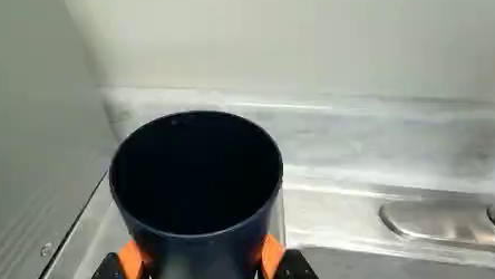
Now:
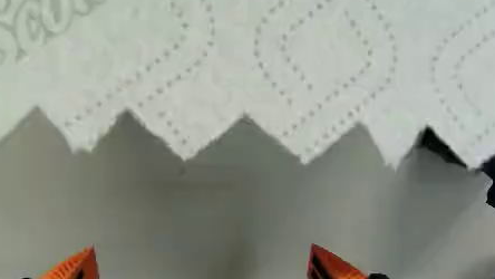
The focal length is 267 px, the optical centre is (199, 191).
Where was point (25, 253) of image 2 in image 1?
[244, 24]
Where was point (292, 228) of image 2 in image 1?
out of view
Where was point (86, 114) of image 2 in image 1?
out of view
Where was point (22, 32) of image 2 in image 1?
out of view
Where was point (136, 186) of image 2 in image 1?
out of view
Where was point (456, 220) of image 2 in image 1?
out of view
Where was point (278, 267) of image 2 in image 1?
out of view
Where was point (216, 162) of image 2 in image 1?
out of view
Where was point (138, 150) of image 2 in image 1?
out of view
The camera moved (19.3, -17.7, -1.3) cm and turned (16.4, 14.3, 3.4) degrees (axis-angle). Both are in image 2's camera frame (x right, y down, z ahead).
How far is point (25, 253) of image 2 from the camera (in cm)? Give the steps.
In image 1: (244, 24)
Lens distortion: small
Without the rotation = (244, 24) rotated by (-16.4, -14.3, -3.4) degrees = (169, 117)
Shift in x = 169 - 25 = 144 px
Pixels from centre = 169 - 199 = -30 px
Depth = (focal length * move right - pixels from centre * move ahead) / shift = (267 * 19.3 - (-30) * (-1.3)) / 144 = (5153.1 - 39) / 144 = 5114.1 / 144 = 35.5 cm
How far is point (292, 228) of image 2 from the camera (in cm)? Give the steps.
In image 1: out of view, so can't triangulate
Estimated depth: about 33.3 cm
